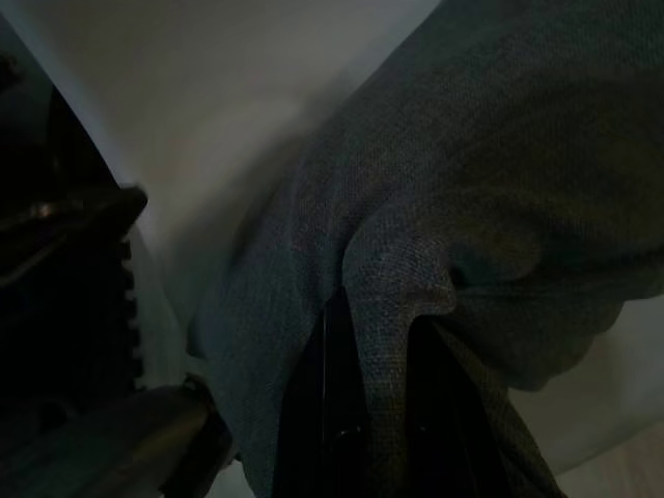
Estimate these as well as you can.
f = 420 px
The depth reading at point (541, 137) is 4.3 inches.
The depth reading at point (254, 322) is 5.0 inches.
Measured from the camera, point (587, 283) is 4.7 inches away.
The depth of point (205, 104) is 12.8 inches.
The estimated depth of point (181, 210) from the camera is 12.9 inches.
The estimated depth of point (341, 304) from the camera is 3.4 inches.
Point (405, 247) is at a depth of 3.2 inches.
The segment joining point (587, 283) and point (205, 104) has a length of 11.5 inches.
